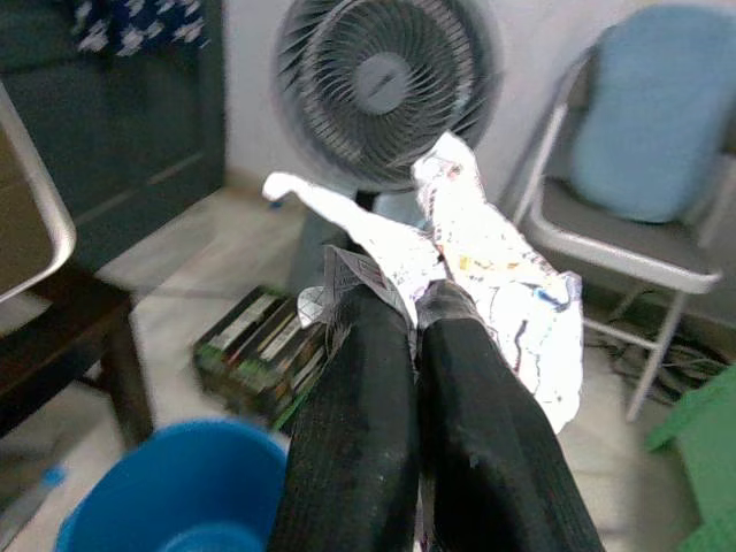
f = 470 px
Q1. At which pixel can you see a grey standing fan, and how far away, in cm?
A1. column 385, row 79, 52 cm

